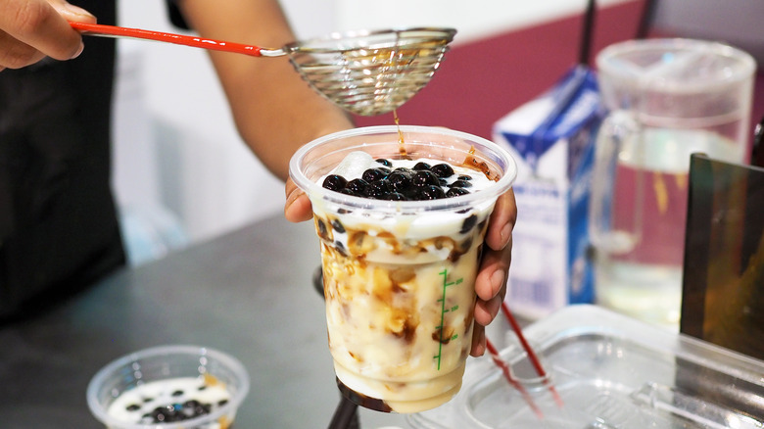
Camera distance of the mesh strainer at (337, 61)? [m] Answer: 0.637
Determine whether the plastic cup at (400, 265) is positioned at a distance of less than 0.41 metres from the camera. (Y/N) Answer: N
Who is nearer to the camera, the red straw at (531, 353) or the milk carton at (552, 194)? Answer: red straw
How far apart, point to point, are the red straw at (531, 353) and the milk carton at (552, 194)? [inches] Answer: 7.4
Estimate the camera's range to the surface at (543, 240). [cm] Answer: 85.1
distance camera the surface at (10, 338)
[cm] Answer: 89.4
